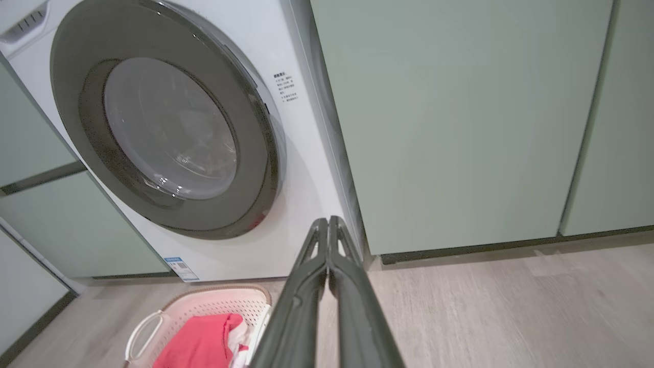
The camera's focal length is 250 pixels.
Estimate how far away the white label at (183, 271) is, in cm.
83.6
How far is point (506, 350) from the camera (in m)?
0.46
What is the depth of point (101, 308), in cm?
89.8
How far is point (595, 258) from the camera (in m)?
0.56
